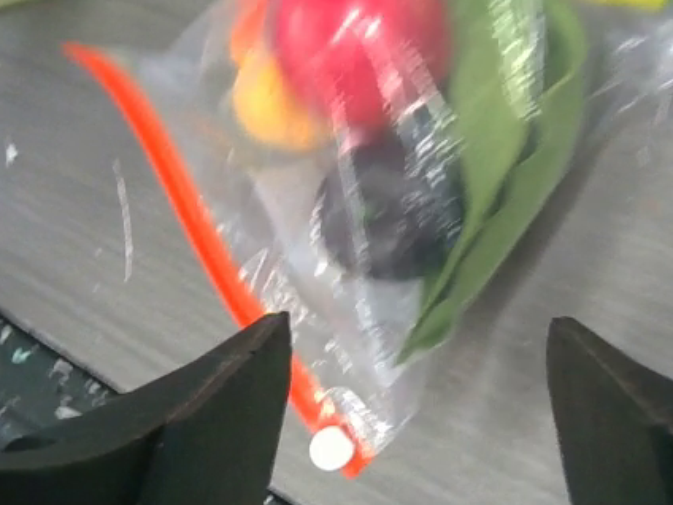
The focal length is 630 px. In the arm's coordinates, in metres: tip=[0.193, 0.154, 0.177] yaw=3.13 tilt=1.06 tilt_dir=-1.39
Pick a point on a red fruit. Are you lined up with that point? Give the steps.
Red fruit: at (359, 13)
Spot straight below the gripper: (535, 341)
Offset right in the picture ≈ -0.042 m
Offset up in the picture ≈ 0.120 m
Picture right, in the arm's axes = (cos(yaw), sin(yaw)) = (cos(3.13), sin(3.13)) = (-1.000, 0.012)
Picture up, in the arm's axes = (-sin(yaw), cos(yaw)) = (-0.012, -1.000)
Move = offset right * picture right + offset up * picture up = -0.042 * (-1.000, 0.012) + 0.120 * (-0.012, -1.000) = (0.041, -0.121) m
Goal = tip + move = (0.193, 0.154) + (0.041, -0.121) = (0.234, 0.033) m
Length of the move = sqrt(0.041^2 + (-0.121)^2) = 0.128 m
Lined up (within 0.02 m)? 0.128 >= 0.02, so no
